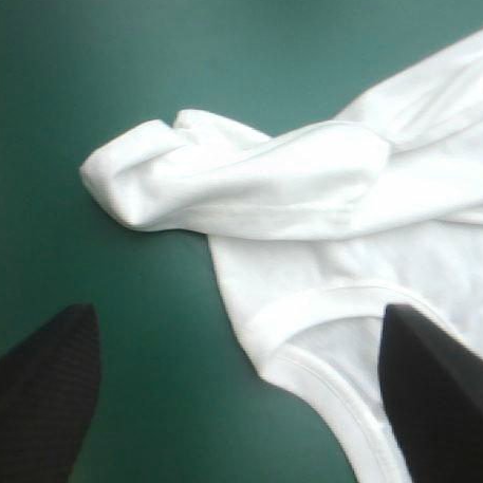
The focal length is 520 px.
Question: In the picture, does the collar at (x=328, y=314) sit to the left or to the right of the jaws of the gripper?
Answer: right

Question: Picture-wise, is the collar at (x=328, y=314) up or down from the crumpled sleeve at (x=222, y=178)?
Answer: down

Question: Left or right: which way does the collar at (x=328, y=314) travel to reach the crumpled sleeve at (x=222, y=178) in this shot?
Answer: left

